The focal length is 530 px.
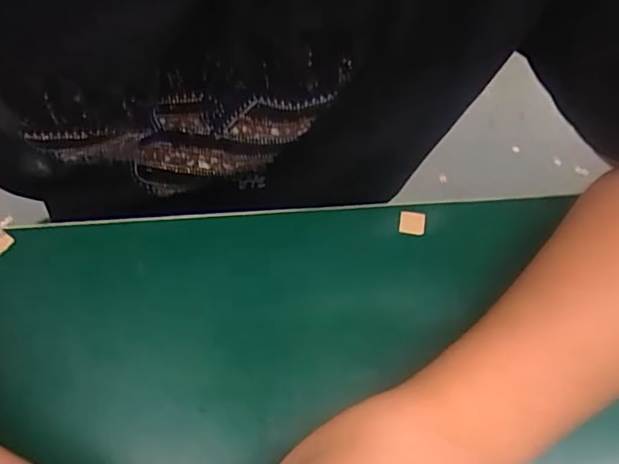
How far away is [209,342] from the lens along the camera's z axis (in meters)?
0.304

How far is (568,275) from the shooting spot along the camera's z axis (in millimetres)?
257

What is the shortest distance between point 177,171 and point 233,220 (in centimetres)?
5.1

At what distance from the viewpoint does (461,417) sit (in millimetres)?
224

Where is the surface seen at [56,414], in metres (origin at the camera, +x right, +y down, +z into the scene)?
(-0.135, 0.097, 0.277)

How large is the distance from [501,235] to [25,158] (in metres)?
0.277

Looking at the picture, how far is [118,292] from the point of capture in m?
0.315

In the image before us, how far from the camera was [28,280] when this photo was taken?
315mm

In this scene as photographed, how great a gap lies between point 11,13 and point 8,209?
1.152 meters

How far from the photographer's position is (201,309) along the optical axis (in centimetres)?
31.4

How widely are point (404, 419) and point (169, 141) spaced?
0.627 ft

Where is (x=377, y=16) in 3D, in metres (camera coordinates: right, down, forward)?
(0.028, -0.091, 0.224)

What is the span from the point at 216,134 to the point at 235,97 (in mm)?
31

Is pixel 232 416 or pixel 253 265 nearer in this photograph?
pixel 232 416

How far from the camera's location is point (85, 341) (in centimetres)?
30.0

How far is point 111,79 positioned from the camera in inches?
8.95

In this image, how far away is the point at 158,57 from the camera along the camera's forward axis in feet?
0.732

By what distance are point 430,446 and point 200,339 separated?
0.145 m

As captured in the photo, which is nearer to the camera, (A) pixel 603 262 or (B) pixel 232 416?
(A) pixel 603 262

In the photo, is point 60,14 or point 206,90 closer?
point 60,14

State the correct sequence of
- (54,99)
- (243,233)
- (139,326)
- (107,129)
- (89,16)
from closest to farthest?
(89,16), (54,99), (107,129), (139,326), (243,233)

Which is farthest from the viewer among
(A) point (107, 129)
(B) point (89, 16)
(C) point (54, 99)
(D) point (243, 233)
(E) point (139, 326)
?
(D) point (243, 233)

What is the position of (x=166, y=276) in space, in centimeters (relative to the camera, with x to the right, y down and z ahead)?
(-8.8, 2.7, 32.1)
